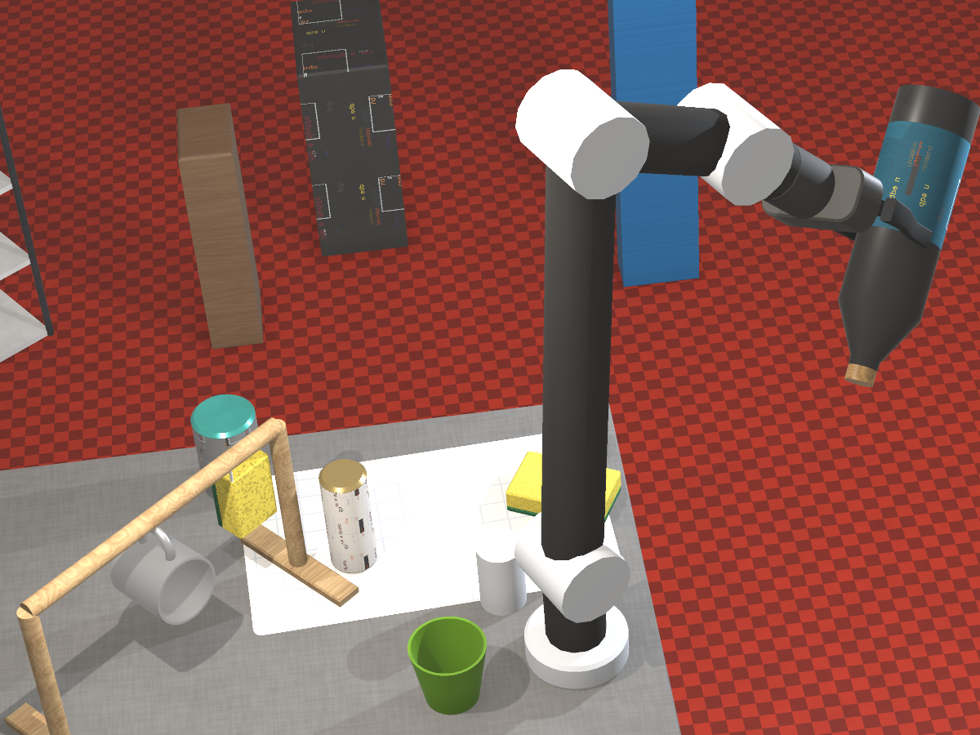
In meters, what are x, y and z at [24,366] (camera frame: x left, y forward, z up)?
(0.802, 4.353, 0.002)

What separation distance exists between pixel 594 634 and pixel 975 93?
239.6cm

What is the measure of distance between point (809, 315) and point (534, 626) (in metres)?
1.73

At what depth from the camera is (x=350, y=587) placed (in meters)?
2.79

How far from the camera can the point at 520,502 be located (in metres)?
2.87

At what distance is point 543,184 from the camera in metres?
4.65

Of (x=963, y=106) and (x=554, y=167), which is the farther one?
(x=963, y=106)

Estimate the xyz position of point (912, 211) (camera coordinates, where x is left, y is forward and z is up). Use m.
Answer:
(-0.432, 2.581, 0.160)

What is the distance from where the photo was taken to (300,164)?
4.74 metres

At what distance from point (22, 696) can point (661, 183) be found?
1.86 m

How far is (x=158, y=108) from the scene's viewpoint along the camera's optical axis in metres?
4.91

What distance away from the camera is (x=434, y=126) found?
15.752 ft

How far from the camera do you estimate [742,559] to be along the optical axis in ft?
12.79

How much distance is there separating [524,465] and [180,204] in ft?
6.30

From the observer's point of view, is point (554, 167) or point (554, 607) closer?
point (554, 167)

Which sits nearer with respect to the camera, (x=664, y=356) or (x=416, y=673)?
(x=416, y=673)

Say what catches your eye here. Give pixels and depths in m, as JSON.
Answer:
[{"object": "cup", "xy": [448, 662], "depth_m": 2.694}, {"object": "cylinder", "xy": [500, 572], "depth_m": 2.720}]

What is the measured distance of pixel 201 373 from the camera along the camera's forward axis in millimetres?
4309
